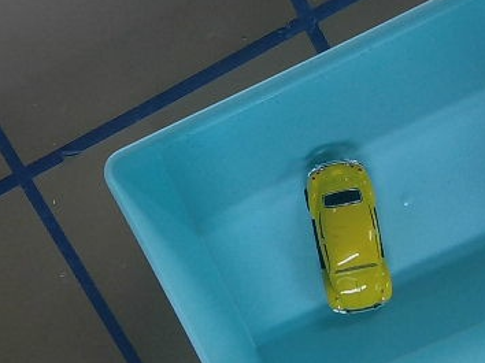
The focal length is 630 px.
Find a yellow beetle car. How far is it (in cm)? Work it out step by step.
Pixel: (339, 196)
Edge pixels: (332, 161), (365, 310)
Apparent span = sqrt((365 - 332)^2 + (310 - 161)^2) = 153 px
Real span ≈ 10.9 cm
Distance from the camera = focal length * real span / apparent span = 630 * 10.9 / 153 = 44.9 cm
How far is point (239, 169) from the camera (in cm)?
46.4
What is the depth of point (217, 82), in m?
0.458
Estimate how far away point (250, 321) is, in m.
0.480
